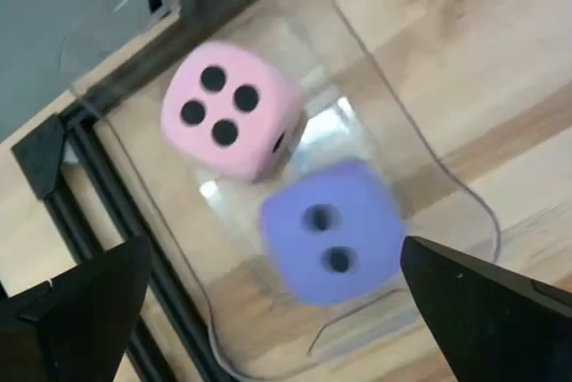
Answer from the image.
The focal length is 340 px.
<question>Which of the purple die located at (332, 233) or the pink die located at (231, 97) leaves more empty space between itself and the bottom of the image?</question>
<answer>the pink die</answer>
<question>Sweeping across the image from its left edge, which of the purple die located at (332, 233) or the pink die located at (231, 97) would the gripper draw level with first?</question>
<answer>the pink die</answer>
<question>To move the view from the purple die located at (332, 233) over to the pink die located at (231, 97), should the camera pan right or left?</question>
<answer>left</answer>
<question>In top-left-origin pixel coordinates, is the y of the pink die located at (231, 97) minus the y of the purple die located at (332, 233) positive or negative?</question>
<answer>negative</answer>
